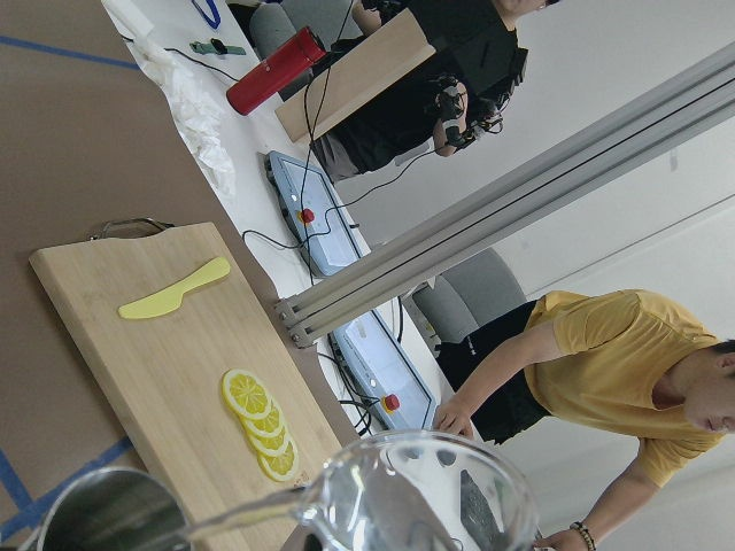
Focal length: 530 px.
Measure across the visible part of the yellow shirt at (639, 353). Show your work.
Actual size ≈ 41.8 cm
Endpoints: (591, 426), (674, 302)
Apparent size = √((674 − 591)² + (426 − 302)²) = 149 px
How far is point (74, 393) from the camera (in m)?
0.412
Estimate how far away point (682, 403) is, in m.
1.339
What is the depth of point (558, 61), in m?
2.231
